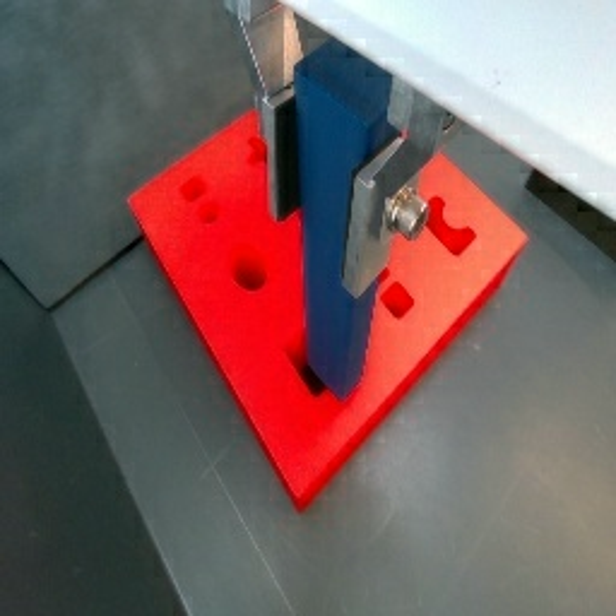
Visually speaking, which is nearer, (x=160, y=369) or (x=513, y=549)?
(x=513, y=549)

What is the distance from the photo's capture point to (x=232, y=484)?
0.272 meters

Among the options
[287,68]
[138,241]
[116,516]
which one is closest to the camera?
[287,68]

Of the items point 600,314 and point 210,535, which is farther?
point 600,314

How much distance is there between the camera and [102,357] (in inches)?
12.31

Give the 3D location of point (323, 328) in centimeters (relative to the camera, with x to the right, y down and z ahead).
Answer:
(1.2, 0.7, 20.1)

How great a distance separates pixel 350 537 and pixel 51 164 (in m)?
0.326

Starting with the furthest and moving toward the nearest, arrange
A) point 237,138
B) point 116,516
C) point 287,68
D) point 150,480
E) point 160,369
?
point 237,138 > point 160,369 > point 150,480 > point 116,516 > point 287,68

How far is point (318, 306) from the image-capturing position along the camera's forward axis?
19.4cm

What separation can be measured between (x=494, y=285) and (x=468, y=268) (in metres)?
0.042

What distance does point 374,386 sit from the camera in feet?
0.805

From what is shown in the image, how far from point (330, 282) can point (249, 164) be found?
183mm

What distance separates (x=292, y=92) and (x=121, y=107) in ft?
0.877

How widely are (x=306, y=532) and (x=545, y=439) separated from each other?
0.185 m

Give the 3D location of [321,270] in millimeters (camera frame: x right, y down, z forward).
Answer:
(9, -14, 174)

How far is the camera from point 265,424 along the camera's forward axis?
0.779 ft

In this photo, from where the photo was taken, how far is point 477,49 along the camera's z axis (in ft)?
0.220

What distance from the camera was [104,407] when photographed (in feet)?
0.971

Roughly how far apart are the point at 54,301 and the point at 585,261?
0.478 metres

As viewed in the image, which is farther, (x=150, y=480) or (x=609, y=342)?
(x=609, y=342)

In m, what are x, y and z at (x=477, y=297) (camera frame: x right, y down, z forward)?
(0.129, -0.007, 0.275)

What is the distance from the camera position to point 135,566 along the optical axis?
0.231 m

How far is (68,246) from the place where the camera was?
0.327m
